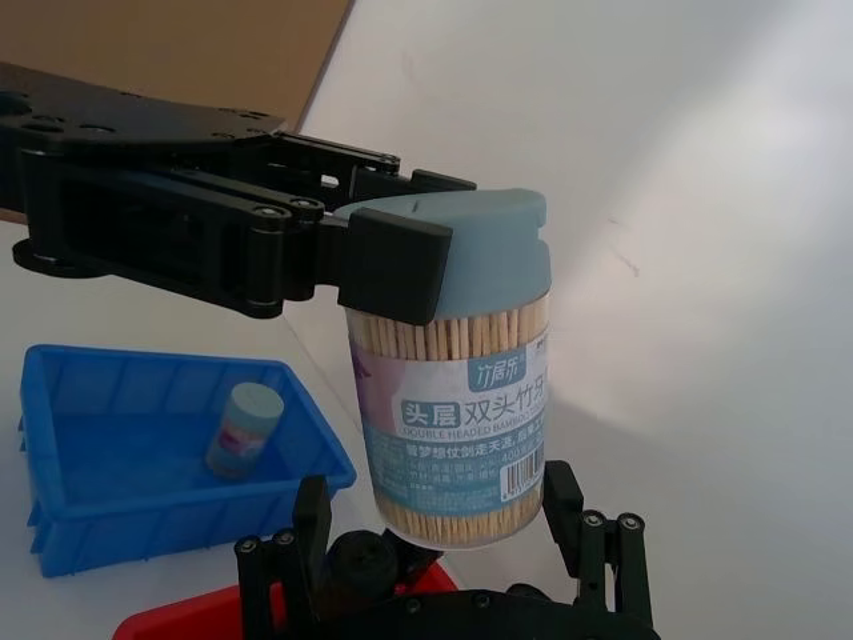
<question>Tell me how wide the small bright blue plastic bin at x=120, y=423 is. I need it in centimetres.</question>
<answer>24.3</answer>
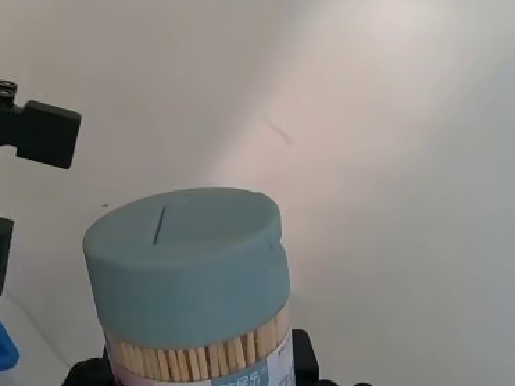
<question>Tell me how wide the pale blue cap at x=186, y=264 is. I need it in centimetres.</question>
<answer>4.2</answer>
